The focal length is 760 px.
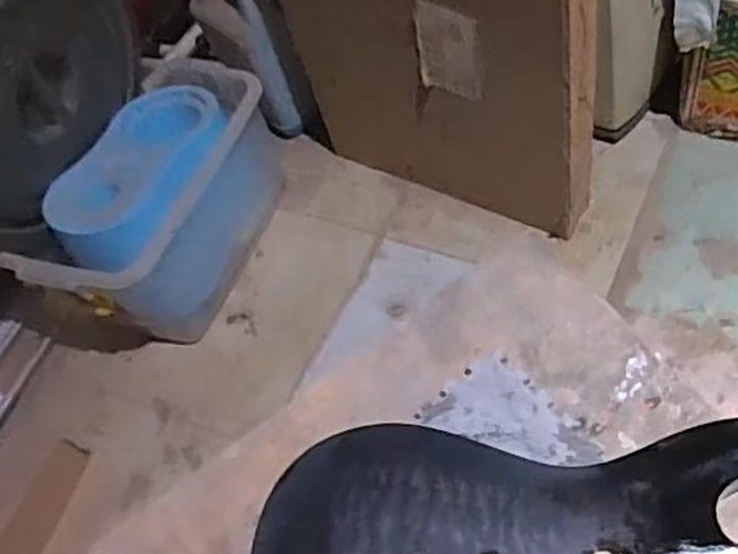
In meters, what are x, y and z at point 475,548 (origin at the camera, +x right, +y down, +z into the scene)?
(0.079, 0.196, 0.554)

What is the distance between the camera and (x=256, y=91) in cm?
126.2

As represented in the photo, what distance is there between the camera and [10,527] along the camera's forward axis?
1128mm

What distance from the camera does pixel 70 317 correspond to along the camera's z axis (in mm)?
1353

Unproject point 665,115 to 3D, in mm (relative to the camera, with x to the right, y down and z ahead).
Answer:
(538, -294, 1303)

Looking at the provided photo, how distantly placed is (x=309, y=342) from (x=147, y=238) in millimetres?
281

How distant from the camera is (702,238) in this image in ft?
3.810

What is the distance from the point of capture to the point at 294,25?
1.223 metres

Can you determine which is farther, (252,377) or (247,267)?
(247,267)

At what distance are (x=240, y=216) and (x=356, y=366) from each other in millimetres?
624

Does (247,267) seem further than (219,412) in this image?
Yes

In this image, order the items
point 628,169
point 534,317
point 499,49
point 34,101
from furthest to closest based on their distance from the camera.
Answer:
point 628,169
point 34,101
point 499,49
point 534,317

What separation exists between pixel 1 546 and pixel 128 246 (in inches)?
16.47

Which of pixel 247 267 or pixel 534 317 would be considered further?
pixel 247 267

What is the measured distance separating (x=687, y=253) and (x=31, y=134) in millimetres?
973

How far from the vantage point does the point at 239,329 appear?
129.0 cm

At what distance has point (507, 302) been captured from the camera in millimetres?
720

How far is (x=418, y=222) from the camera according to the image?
130.4cm

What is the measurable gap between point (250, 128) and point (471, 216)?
0.384m

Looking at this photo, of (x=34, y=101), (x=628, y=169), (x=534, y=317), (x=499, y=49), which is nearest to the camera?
(x=534, y=317)

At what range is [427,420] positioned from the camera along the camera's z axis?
0.666m

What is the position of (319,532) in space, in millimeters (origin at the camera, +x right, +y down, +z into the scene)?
(-33, 190, 591)

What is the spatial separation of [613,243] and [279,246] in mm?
560
